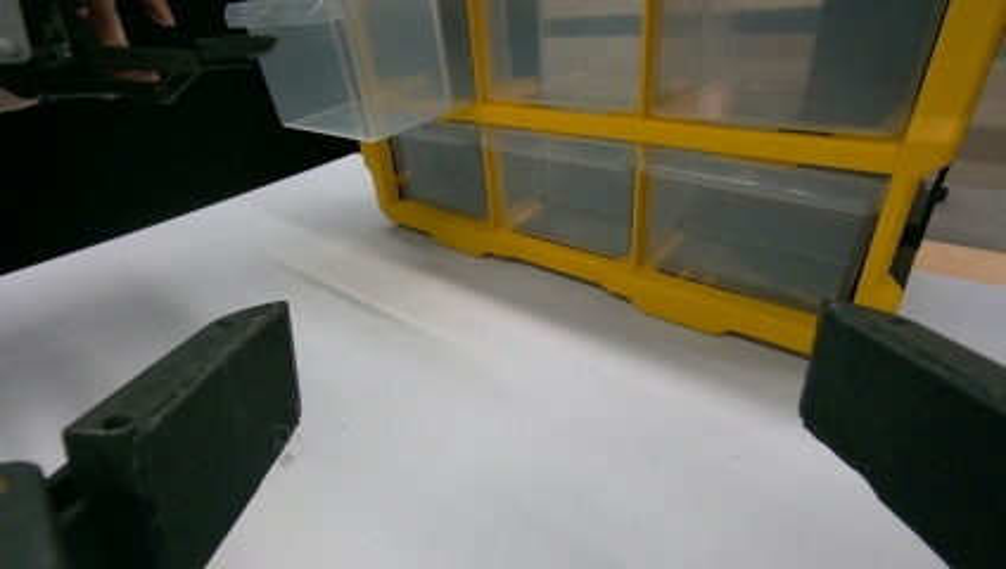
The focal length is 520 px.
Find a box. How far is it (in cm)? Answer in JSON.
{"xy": [368, 62], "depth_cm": 29.4}
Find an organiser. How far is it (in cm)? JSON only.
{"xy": [437, 148], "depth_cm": 41.3}
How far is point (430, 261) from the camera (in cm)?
42.1
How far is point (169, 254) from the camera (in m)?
0.483
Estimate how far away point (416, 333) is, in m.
0.335
